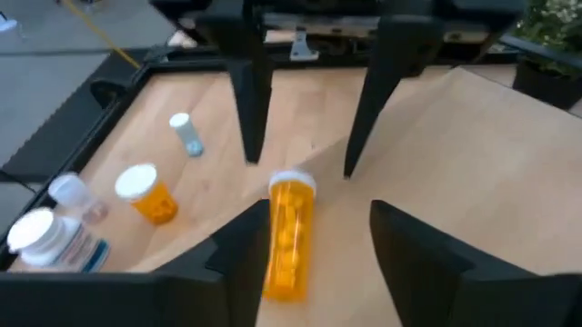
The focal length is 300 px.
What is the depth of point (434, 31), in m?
0.13
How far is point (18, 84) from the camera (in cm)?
246.5
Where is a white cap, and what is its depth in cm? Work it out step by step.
Location: (136, 180)
Edges: (120, 197), (153, 164)
Size in the image = √((153 − 120)² + (197 − 164)²) = 47 px
Physical size ≈ 4.6 cm
Distance from the camera = focal length × physical size / size in the image = 300 × 4.6 / 47 = 29.4 cm
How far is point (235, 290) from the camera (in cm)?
6.7
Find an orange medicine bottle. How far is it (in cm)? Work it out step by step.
Location: (292, 184)
Edges: (286, 301), (293, 170)
Size in the image = √((293 − 286)² + (301 − 170)²) = 131 px
Physical size ≈ 6.6 cm
Distance from the camera = focal length × physical size / size in the image = 300 × 6.6 / 131 = 15.1 cm
